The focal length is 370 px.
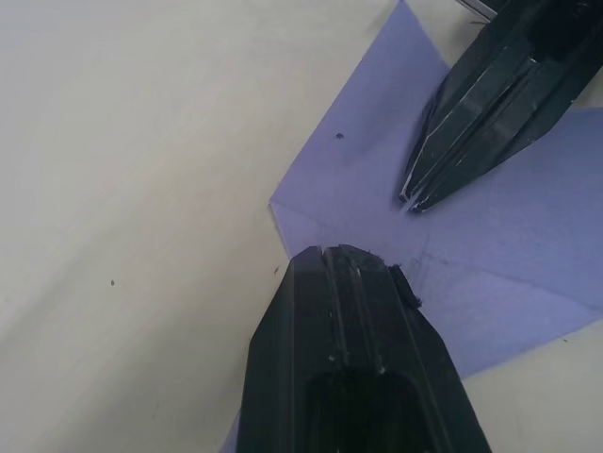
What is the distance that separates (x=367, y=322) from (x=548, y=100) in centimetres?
7.5

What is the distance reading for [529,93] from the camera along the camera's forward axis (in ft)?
0.297

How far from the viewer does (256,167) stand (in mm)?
113

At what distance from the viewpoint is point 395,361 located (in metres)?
0.057

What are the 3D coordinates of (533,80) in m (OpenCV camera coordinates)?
(0.057, -0.036, 0.091)

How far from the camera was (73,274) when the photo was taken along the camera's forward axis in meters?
0.102

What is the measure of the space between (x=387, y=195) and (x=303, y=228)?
0.98 inches

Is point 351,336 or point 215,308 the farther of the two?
point 215,308

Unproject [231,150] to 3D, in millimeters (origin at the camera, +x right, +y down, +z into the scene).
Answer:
(-22, -24, 116)

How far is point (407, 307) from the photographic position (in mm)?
68

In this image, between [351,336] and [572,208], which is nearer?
[351,336]

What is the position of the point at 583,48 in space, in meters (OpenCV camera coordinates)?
(0.070, -0.044, 0.091)

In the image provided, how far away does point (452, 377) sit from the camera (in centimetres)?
5.8

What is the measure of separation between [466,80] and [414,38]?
4.4 cm

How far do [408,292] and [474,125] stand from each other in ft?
0.156

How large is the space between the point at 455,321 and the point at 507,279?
0.018 metres

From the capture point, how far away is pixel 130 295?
0.098 m

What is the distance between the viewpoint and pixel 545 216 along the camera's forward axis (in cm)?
9.9

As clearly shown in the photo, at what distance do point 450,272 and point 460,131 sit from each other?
3.5cm

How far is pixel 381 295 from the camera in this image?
67mm

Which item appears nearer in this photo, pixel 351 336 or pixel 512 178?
pixel 351 336
